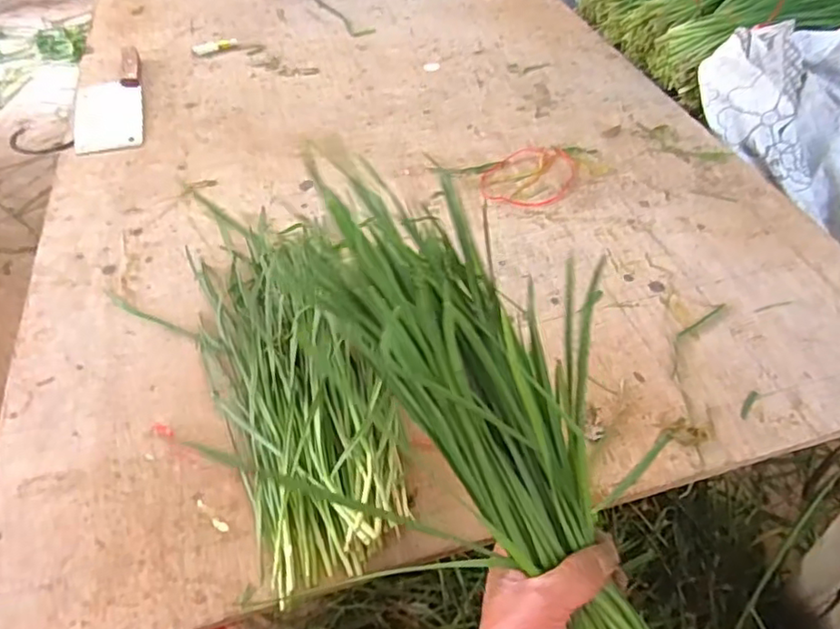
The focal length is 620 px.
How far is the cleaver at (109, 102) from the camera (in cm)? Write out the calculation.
Endpoints: (123, 47), (125, 148)
True size ≈ 15.4 cm
Apparent size = √((125 − 123)² + (148 − 47)²) = 101 px
Depth = focal length × true size / apparent size = 620 × 15.4 / 101 = 94.5 cm
